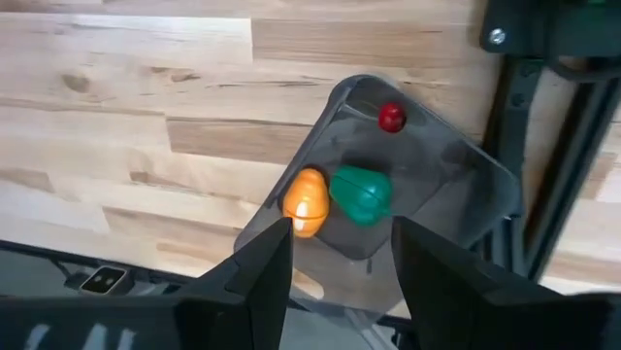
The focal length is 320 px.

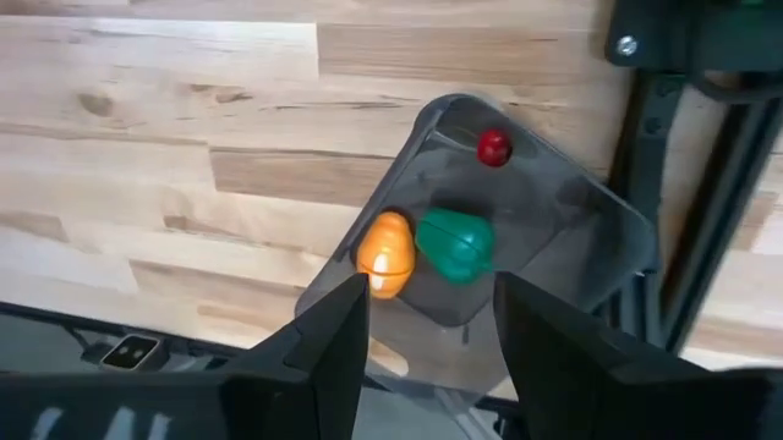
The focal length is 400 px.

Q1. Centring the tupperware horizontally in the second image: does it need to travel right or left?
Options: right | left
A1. left

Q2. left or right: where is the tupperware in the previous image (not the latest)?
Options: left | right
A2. right

